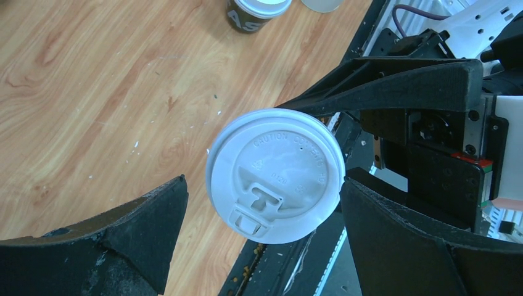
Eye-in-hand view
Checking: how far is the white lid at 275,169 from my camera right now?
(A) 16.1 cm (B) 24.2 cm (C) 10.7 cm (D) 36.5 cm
A

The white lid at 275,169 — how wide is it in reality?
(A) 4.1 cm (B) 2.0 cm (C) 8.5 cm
C

